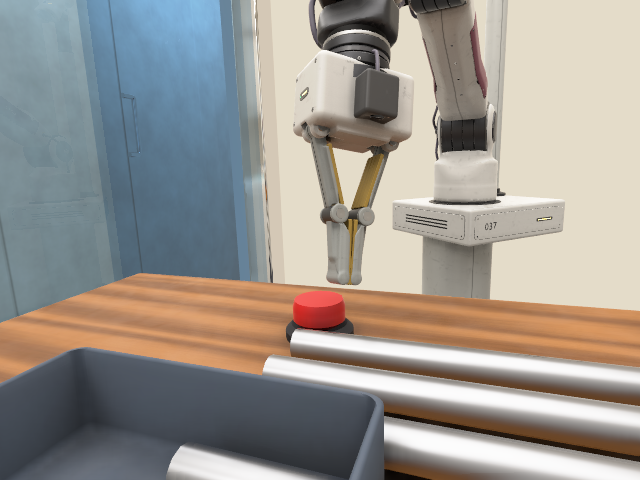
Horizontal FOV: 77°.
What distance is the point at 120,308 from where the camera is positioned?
498 millimetres

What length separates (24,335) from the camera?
0.425 meters

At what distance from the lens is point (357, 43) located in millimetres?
342

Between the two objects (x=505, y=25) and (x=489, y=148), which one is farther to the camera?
(x=505, y=25)

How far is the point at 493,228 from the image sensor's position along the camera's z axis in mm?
866

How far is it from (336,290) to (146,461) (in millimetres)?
337

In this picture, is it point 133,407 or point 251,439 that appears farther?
point 133,407

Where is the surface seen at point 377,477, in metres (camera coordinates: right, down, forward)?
(0.025, 0.103, 0.174)

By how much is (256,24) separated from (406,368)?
1364 mm

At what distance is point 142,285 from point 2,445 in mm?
392

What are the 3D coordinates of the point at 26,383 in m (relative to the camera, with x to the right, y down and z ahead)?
(-0.164, 0.080, 0.224)

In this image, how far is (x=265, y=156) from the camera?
1.437m

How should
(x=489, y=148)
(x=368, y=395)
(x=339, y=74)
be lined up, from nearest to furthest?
(x=368, y=395) → (x=339, y=74) → (x=489, y=148)

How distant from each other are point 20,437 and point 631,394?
36.5 centimetres

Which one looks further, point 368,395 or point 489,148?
point 489,148

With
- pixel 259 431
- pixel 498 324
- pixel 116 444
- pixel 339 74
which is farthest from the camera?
pixel 498 324

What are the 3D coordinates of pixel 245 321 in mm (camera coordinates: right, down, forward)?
(-82, 90, 443)

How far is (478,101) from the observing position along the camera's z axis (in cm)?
83.4

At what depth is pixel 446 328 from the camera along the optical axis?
1.336 ft

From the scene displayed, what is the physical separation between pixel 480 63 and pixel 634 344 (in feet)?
1.994

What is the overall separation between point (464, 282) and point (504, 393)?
757mm

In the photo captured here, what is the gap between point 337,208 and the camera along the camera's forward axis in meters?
0.347

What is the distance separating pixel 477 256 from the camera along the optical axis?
950mm
